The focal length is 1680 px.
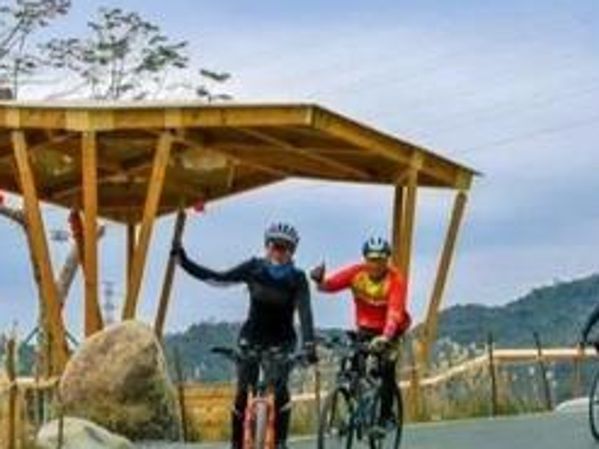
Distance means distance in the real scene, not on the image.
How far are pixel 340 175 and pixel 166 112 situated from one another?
6.43 m

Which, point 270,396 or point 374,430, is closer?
point 270,396

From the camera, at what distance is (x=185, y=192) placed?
33317 mm

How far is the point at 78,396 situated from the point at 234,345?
7448 mm

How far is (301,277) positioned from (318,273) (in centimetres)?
93

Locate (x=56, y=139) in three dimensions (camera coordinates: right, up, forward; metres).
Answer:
(-3.58, 1.26, 25.31)

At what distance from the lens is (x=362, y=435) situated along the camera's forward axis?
14183mm

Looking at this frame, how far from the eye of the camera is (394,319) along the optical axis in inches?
545

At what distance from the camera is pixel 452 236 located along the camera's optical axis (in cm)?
2945

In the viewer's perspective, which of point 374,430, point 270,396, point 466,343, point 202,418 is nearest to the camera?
point 270,396

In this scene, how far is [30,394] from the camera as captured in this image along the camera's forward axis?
22.1 meters

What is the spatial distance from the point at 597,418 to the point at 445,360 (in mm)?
10866

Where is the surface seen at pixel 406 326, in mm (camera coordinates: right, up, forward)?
(895, -855, 14099)

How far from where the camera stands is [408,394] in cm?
2403

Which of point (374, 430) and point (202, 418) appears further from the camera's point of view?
point (202, 418)

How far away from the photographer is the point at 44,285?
24.3 metres

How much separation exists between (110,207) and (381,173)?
846 centimetres

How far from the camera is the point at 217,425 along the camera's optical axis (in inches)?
859

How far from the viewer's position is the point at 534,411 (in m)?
25.5

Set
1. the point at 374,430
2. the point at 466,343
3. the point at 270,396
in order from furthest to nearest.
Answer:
the point at 466,343, the point at 374,430, the point at 270,396

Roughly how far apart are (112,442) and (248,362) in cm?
645

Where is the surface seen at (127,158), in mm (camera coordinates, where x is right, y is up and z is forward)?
(-2951, 1130, 29276)
